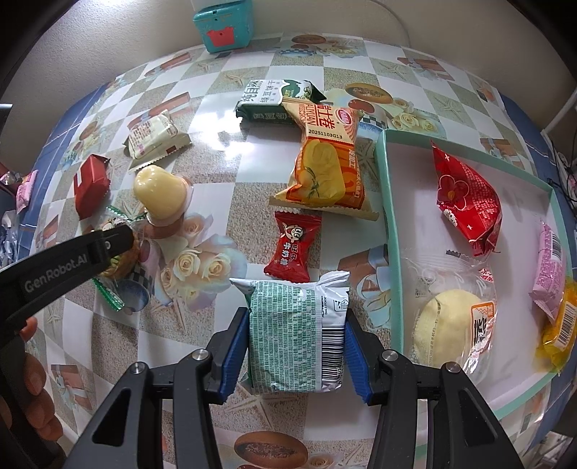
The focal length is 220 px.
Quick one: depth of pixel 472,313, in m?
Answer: Approximately 0.085 metres
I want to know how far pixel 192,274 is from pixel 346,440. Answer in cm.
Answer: Approximately 16.3 centimetres
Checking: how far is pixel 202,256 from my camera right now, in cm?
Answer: Approximately 14.7 centimetres
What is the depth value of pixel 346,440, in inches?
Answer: Approximately 4.4 inches
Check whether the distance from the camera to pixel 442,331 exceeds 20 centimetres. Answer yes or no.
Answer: No
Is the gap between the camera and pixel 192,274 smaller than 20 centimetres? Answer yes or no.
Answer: Yes
